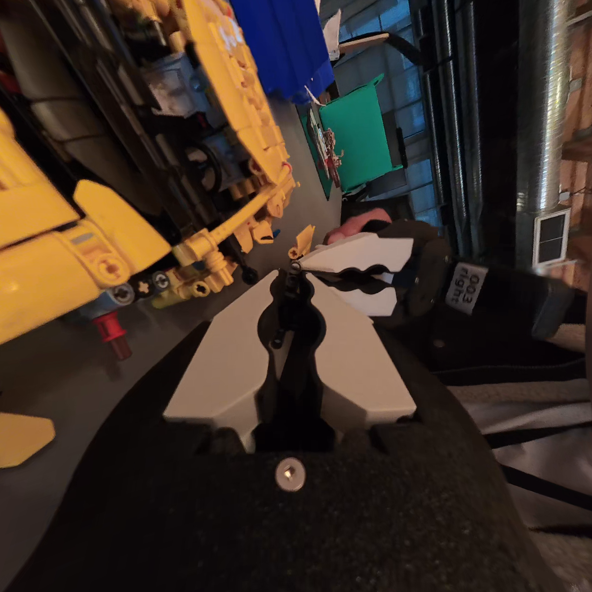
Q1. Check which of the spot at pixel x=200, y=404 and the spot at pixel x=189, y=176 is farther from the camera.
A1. spot at pixel x=189, y=176

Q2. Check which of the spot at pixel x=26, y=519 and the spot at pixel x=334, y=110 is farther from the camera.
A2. spot at pixel x=334, y=110

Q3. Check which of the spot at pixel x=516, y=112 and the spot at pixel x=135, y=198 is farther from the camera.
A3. spot at pixel x=516, y=112

